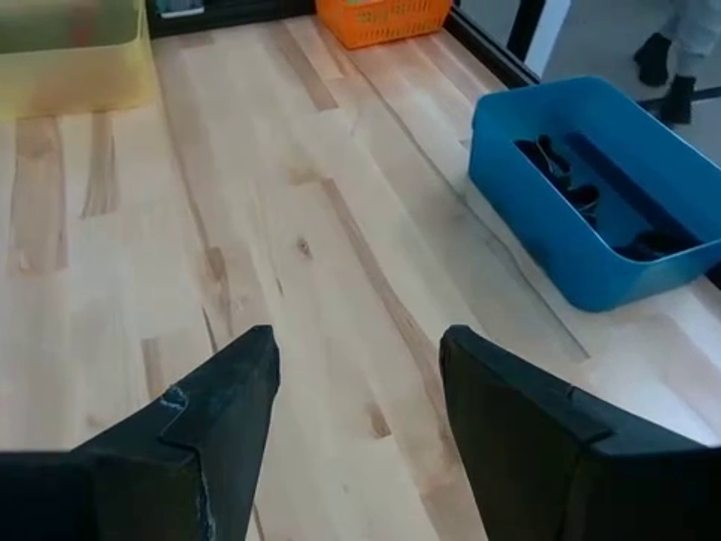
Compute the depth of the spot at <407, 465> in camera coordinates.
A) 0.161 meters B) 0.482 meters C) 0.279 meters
C) 0.279 meters
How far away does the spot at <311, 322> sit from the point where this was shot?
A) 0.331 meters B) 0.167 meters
A) 0.331 meters
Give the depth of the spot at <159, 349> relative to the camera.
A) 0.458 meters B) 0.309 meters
B) 0.309 meters
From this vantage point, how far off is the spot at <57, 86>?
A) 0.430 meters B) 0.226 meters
A) 0.430 meters
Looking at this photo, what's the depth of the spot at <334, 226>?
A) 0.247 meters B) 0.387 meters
B) 0.387 meters
